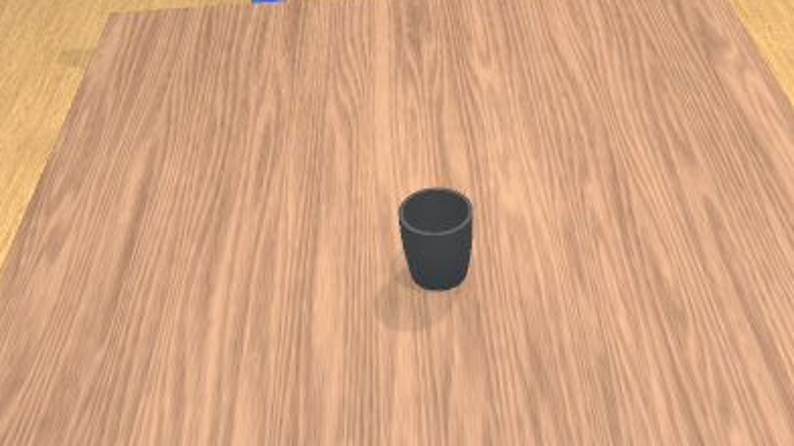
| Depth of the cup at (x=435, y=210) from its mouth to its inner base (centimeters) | 5.7 centimeters |
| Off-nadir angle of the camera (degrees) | 50 degrees |
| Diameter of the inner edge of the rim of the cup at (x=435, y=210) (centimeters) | 5.1 centimeters |
